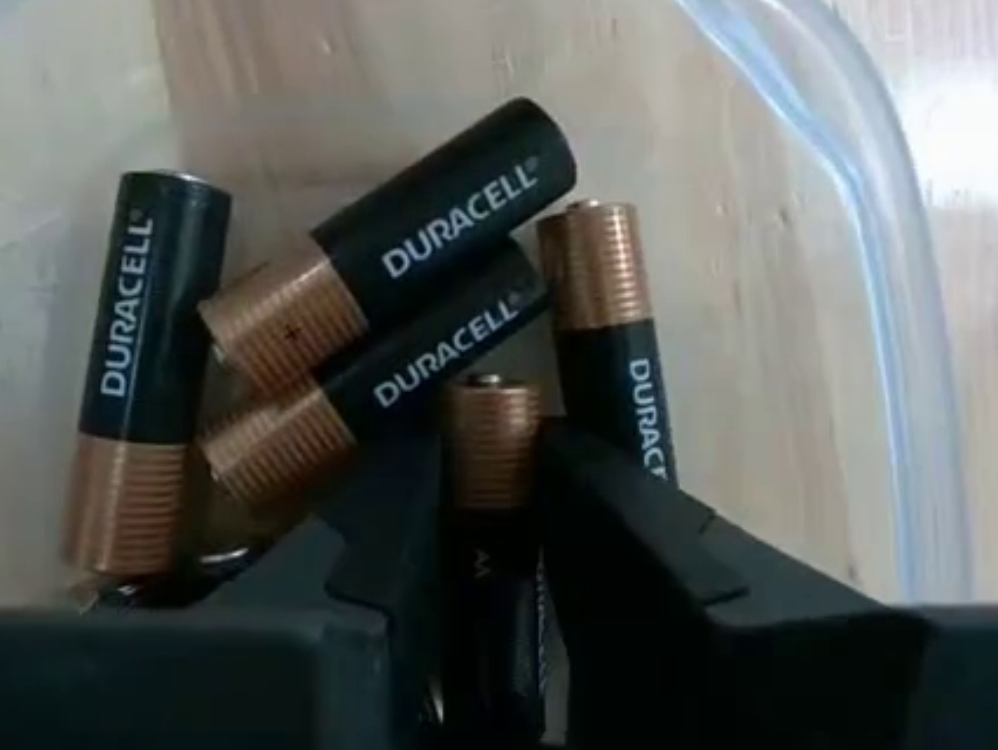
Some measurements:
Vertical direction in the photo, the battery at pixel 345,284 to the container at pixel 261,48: up.
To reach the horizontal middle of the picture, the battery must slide right.
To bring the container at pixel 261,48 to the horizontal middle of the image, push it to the right.
